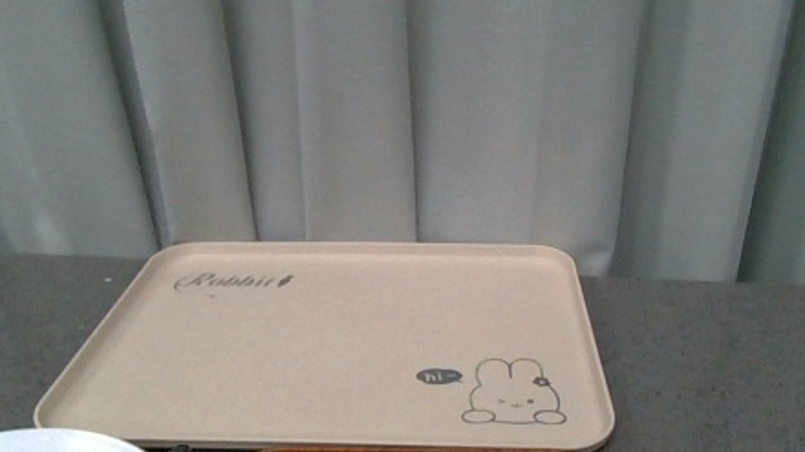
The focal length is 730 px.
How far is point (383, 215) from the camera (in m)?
0.64
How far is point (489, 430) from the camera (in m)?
0.47
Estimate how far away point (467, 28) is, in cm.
55.8
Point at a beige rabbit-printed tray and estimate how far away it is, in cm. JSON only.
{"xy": [236, 344], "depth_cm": 55.4}
